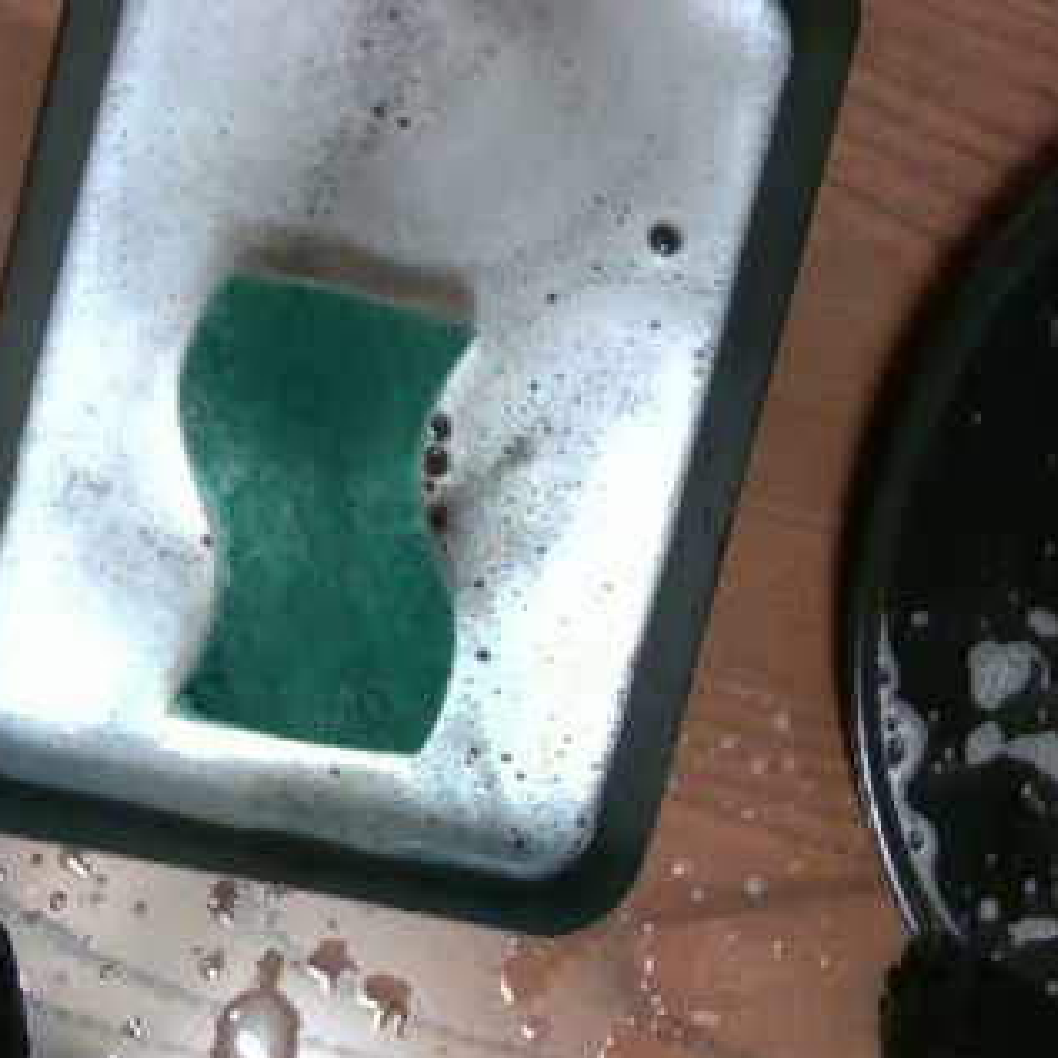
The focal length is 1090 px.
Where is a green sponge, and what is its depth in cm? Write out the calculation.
Position in the image: (325, 505)
Opposite edges: (302, 740), (331, 287)
Span in pixels = sqrt((331 - 302)^2 + (740 - 287)^2) = 454 px
Real span: about 11.4 cm
Distance = focal length * real span / span in pixels = 1090 * 11.4 / 454 = 27.4 cm
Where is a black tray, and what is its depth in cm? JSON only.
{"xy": [1049, 769], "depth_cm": 33.6}
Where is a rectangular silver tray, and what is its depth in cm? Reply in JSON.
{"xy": [15, 502], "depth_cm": 27.6}
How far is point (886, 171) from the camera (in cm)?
31.8
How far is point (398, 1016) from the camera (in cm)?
31.8
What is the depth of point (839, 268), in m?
0.32
